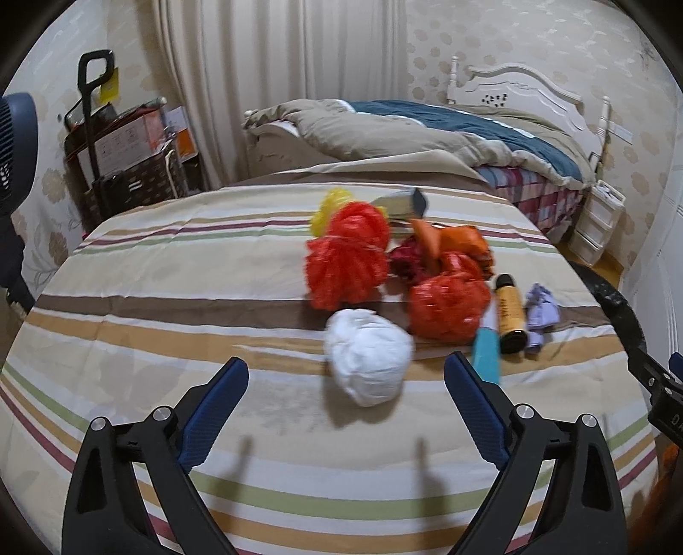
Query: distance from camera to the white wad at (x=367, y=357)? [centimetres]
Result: 13.0
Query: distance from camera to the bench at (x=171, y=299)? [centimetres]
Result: 20.3
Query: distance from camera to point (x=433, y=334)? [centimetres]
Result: 16.2
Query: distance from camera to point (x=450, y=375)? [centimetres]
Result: 10.5
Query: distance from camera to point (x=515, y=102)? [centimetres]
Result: 141.7
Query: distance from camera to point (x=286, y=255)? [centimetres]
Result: 24.5
